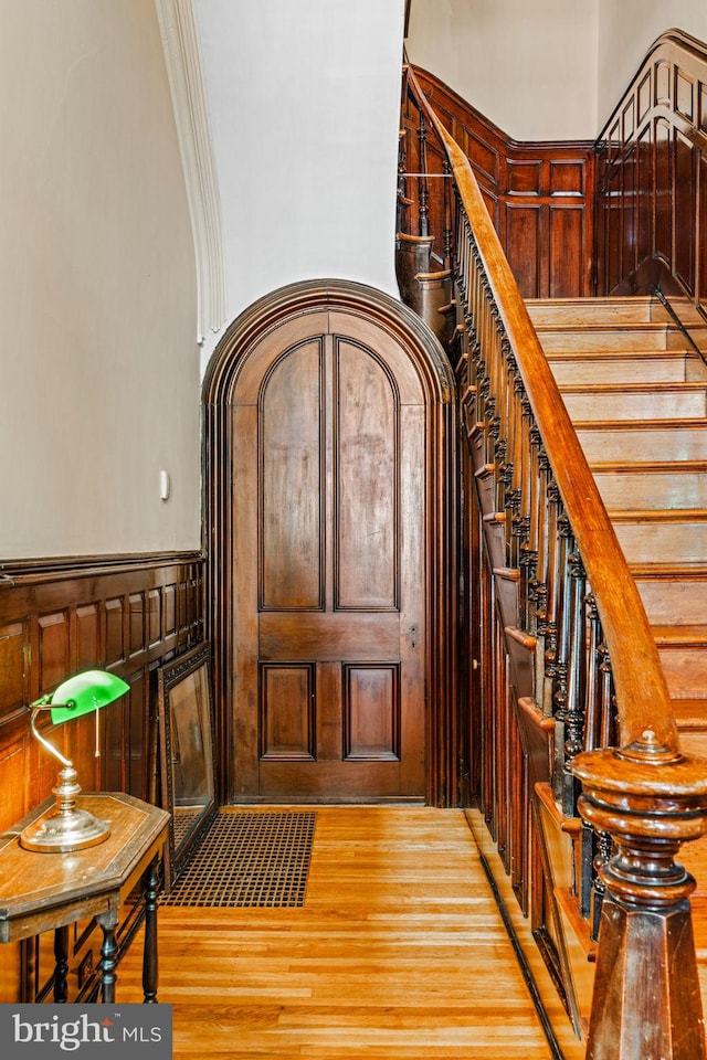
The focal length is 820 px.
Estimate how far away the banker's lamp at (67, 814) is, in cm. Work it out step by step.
Endpoints: (86, 671), (61, 853)
Real span ≈ 38.1 cm
Span in the image = √((86 - 61)² + (853 - 671)²) = 184 px
Distance = focal length · real span / span in the image = 820 · 38.1 / 184 = 169.8 cm
